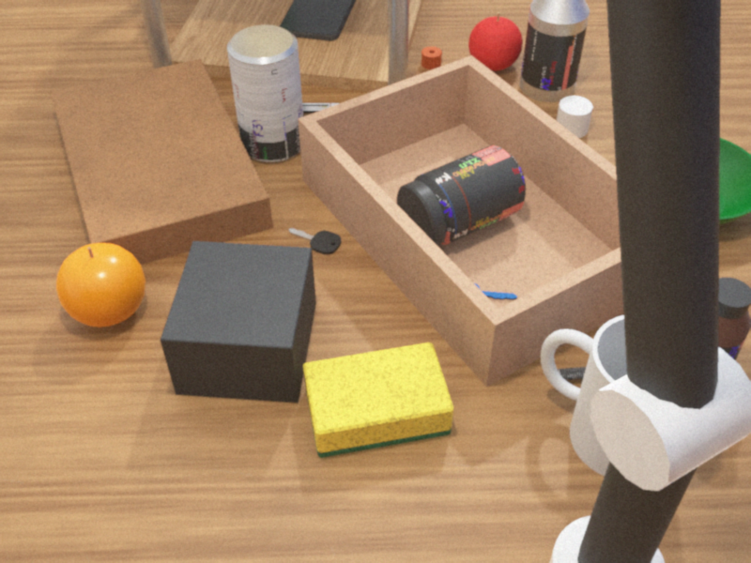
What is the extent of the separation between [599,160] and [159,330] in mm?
408

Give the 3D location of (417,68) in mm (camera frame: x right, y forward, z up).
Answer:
(48, 1005, 244)

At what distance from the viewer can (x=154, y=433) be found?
2.179 feet

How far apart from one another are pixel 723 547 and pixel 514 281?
0.902 ft

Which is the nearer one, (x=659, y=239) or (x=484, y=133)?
(x=659, y=239)

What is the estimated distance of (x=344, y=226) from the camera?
82.0 centimetres

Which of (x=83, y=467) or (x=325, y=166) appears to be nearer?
(x=83, y=467)

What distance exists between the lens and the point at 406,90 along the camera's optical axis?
2.792 feet

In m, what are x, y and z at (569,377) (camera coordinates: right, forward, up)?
(0.153, 0.689, -0.076)

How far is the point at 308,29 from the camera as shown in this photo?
3.349ft

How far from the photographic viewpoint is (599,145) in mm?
904

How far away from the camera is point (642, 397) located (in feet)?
1.346

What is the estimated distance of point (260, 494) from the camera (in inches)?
24.74

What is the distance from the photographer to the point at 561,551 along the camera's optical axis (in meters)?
0.560

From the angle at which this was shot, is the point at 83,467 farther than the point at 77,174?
No

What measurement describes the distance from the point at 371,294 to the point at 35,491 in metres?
0.309
